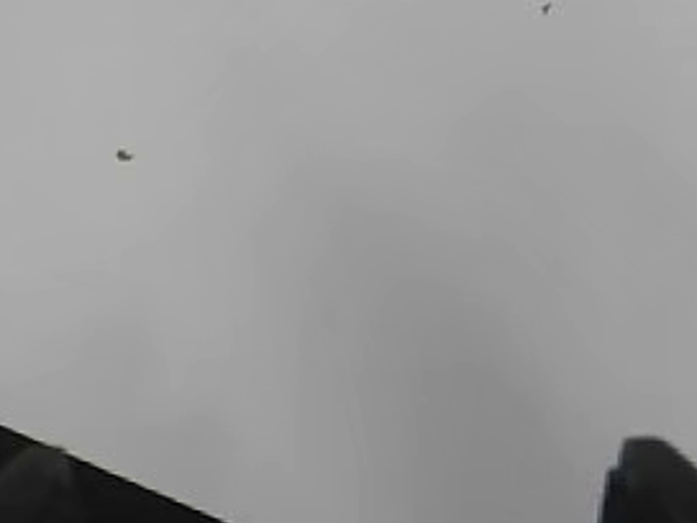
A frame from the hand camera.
the point at (301, 80) z-depth: 347 millimeters
distance from camera to the point at (370, 398): 355 millimeters
the point at (354, 132) depth estimate: 347 millimeters
point-to-point distance the point at (301, 80)–the point at (131, 332): 88 millimeters
sensor-to-point at (539, 165) distance: 341 millimeters
